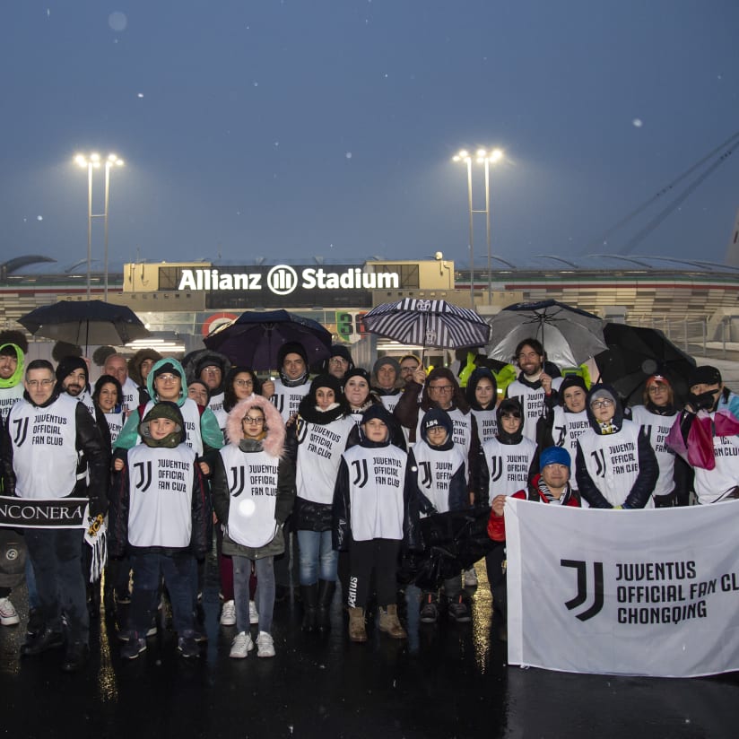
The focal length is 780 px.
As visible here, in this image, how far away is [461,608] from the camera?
6.12m

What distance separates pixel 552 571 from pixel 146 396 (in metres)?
4.35

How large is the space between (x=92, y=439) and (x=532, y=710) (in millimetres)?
3271

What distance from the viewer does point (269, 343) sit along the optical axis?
859 cm

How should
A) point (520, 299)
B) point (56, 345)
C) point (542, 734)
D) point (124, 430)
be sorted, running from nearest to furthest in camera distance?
point (542, 734), point (124, 430), point (56, 345), point (520, 299)

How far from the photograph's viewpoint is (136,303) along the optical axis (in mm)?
29859

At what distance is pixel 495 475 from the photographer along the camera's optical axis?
634 centimetres

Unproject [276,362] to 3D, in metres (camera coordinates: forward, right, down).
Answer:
(8.55, -1.01, -0.07)

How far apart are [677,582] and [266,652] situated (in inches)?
106

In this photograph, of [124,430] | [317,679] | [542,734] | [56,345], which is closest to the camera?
[542,734]

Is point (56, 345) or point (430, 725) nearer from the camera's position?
point (430, 725)

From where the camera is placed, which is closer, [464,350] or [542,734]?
[542,734]

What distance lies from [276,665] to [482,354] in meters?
4.96

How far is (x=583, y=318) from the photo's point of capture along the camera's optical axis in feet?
26.2

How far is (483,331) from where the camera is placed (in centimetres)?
845

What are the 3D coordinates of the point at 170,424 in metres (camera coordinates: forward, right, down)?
(5.37, -1.36, 0.38)

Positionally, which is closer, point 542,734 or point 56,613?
point 542,734

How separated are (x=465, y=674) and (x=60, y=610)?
278 centimetres

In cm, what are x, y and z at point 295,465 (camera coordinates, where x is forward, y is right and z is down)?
(629, -59, 77)

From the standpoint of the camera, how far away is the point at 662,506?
6531 millimetres

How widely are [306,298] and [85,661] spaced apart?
24.7 metres

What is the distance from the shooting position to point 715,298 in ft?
141

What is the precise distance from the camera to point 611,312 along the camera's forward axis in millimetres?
33938
